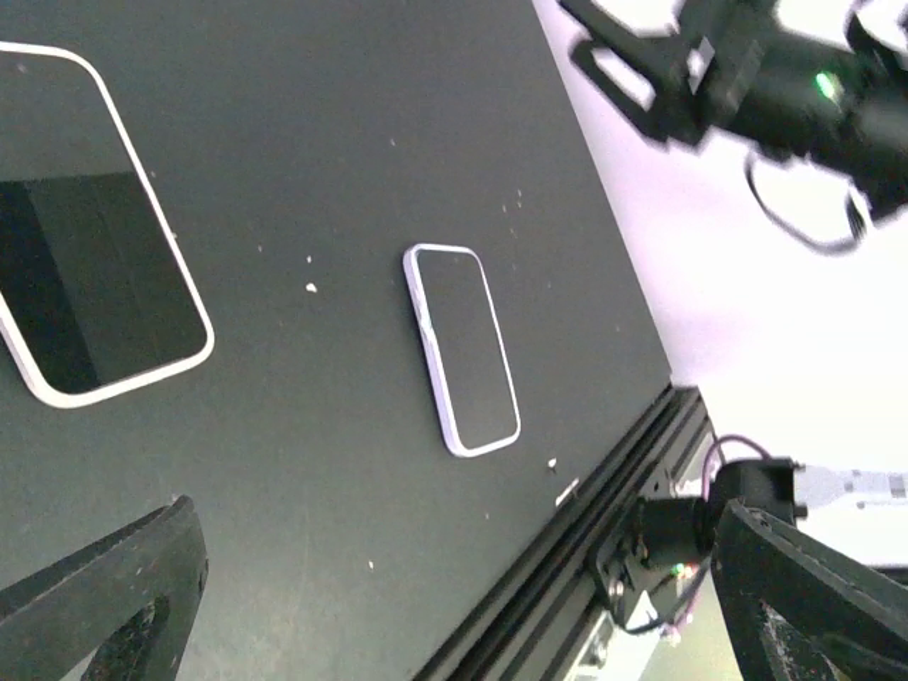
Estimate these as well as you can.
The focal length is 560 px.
Along the gripper's forward direction, how far do the fingertips have left to the phone at (x=446, y=275)?
About 0.317 m along the axis.

To get my fingers lined up with the phone at (x=446, y=275), which way and how far do I move sideways?
It's 0.012 m to the left.

